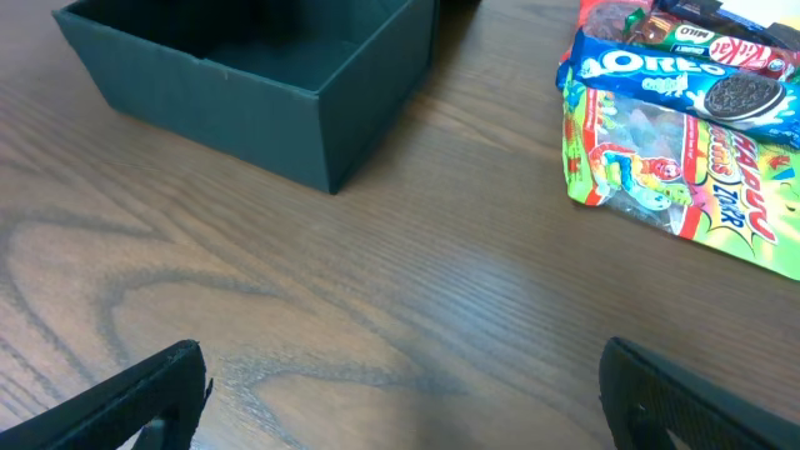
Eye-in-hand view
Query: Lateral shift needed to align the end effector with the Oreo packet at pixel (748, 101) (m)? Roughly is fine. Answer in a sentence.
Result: The lateral shift required before the jaws line up with the Oreo packet at pixel (748, 101) is 0.26 m right.
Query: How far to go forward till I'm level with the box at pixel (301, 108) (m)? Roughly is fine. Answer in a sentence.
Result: The box lies ahead of the gripper tips, along the gripper axis, by 0.15 m.
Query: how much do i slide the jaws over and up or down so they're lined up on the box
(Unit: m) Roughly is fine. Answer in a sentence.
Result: Getting the TCP in line with the box takes 0.05 m left and 0.04 m up.
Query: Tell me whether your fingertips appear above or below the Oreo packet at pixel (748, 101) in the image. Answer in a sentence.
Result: In the image, the fingertips are below the Oreo packet at pixel (748, 101).
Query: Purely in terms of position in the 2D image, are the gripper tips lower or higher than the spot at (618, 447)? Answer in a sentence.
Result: In the 2D image, the gripper tips appear higher than the spot at (618, 447).
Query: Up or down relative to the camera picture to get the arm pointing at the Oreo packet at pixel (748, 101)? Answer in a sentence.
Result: Pointing the TCP at the Oreo packet at pixel (748, 101) means moving it in the image up.
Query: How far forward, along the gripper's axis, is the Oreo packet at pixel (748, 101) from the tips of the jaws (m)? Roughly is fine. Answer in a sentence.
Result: In the gripper's forward direction, the gap from the tips to the Oreo packet at pixel (748, 101) measures 0.24 m.
